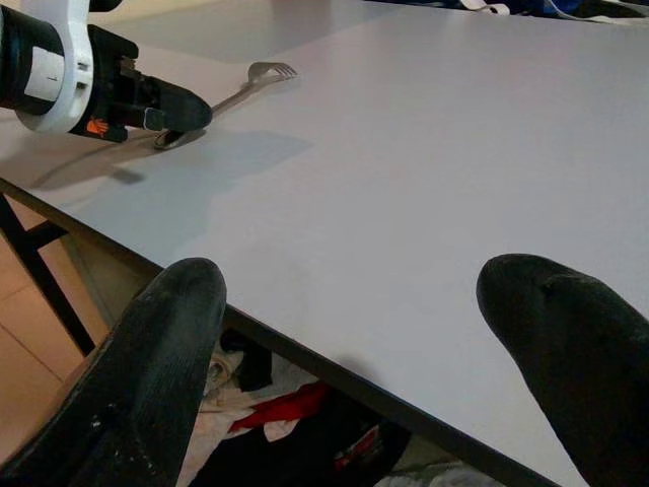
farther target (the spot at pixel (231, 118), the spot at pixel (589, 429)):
spot at pixel (231, 118)
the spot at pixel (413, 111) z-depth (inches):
13.4
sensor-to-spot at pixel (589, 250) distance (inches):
7.9
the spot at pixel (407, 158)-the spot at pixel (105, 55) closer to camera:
spot at pixel (105, 55)
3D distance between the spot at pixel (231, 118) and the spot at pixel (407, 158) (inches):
6.1
